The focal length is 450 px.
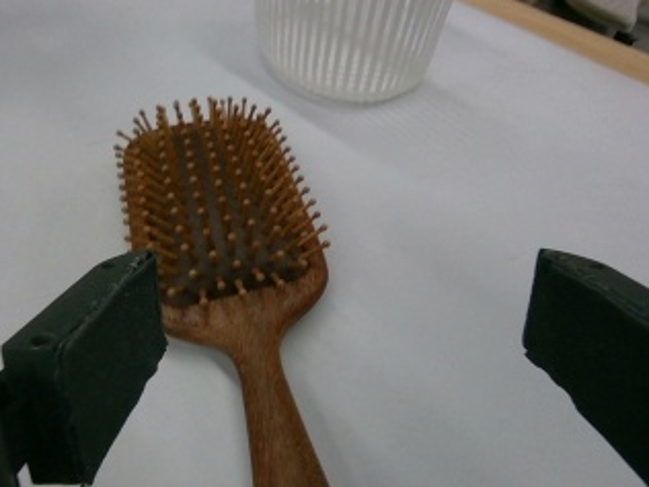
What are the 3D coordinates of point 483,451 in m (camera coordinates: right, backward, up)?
(0.061, -0.173, -0.079)

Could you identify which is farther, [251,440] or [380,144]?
[380,144]

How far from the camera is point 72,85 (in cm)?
28.0

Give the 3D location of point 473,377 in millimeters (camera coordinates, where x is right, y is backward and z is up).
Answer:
(63, -191, -56)

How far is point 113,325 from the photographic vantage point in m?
0.074

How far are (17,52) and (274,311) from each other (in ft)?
0.896

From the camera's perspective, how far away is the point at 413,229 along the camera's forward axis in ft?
0.779

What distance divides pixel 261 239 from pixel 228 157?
0.179 feet

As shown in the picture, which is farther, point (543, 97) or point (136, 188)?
point (543, 97)

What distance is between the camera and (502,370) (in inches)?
7.65

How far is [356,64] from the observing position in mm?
270

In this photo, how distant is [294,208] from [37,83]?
205mm

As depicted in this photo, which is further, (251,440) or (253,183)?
(253,183)

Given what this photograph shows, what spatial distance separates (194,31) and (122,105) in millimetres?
99

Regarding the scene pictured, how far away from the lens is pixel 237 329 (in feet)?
0.583

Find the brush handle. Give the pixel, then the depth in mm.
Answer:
(274,405), 159 mm

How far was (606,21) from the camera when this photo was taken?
160.0cm

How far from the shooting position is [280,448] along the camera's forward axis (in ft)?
0.488
